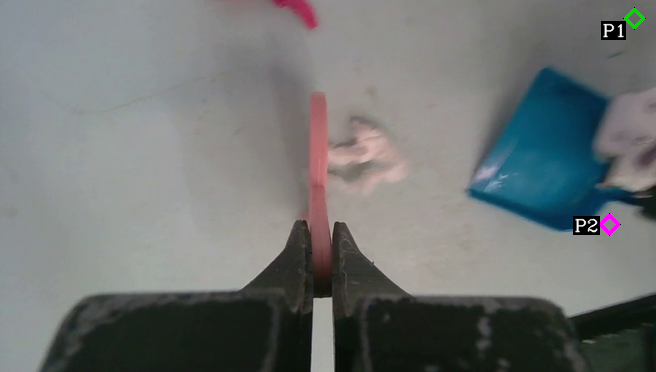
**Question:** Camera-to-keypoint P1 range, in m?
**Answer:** around 0.318 m

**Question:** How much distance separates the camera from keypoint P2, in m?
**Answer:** around 0.343 m

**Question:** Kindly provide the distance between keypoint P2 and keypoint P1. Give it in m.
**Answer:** around 0.196 m

